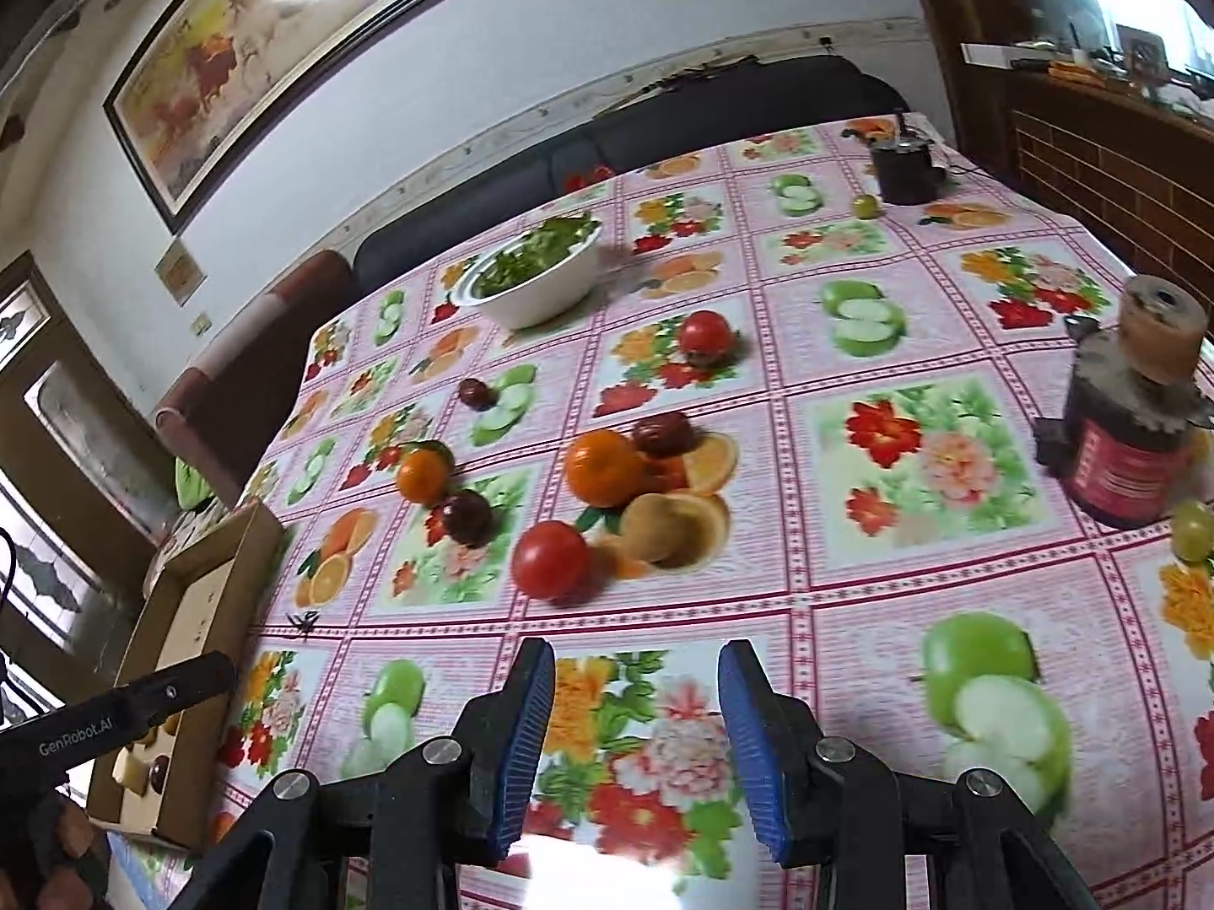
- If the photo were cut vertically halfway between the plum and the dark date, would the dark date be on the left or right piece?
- Right.
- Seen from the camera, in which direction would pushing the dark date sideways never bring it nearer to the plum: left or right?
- Right.
